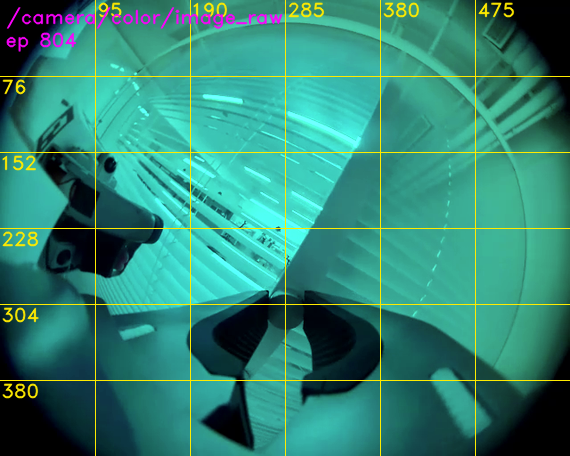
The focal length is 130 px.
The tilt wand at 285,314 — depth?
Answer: Approximately 3.9 inches.
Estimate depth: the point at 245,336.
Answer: That's 2.8 inches.
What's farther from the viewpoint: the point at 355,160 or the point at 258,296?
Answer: The point at 355,160 lies farther out.
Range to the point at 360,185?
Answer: I'd estimate 4.5 inches.
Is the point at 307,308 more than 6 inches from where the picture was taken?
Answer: No
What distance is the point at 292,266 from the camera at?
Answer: Approximately 4.2 inches.
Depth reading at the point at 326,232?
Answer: 4.3 inches.
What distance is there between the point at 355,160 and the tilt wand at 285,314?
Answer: About 6.1 inches, straight-line.
